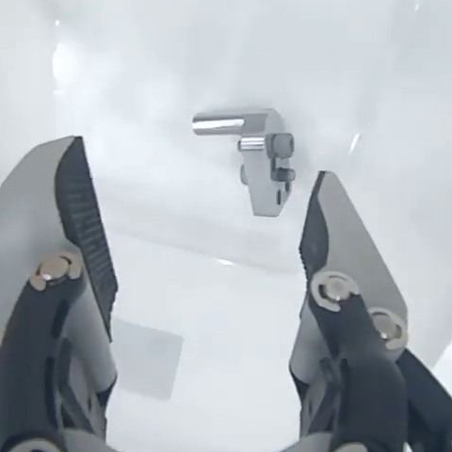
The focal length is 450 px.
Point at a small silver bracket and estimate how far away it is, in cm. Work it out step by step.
Position in the image: (261, 159)
Edge pixels: (227, 110), (288, 195)
Apparent span = √((288 − 227)² + (195 − 110)²) = 105 px
Real span ≈ 4.7 cm
Depth = focal length × real span ÷ apparent span = 450 × 4.7 ÷ 105 = 20.1 cm
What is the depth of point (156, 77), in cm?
18.8
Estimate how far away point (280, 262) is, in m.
0.230
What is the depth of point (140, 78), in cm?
18.9
